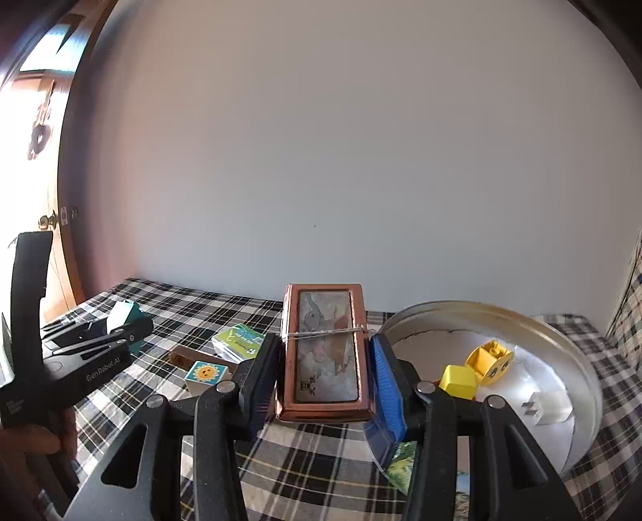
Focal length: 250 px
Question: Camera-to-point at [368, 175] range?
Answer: 13.8 in

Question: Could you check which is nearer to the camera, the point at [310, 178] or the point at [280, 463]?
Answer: The point at [280, 463]

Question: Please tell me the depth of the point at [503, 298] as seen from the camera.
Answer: 14.2 in

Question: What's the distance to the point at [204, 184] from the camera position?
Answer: 16.1 in

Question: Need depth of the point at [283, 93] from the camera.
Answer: 12.9 in

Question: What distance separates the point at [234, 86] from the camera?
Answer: 13.1 in

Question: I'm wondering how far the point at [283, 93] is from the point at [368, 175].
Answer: 8.1 in

